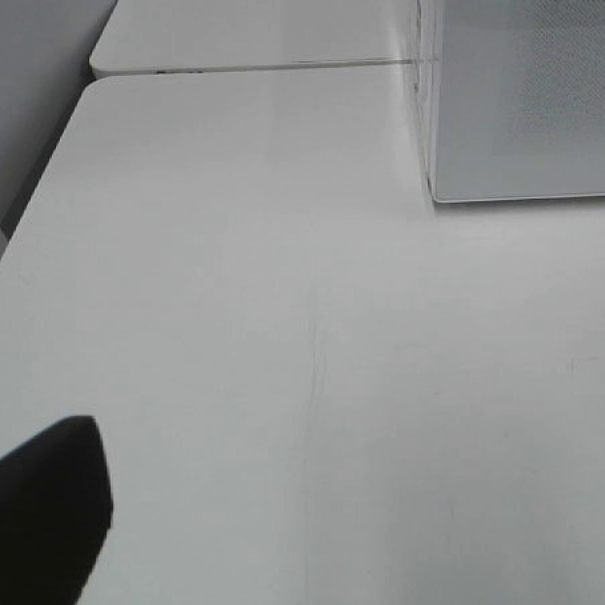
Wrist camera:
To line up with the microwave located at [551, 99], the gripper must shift right.
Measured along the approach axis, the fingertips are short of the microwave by 38.0 centimeters.
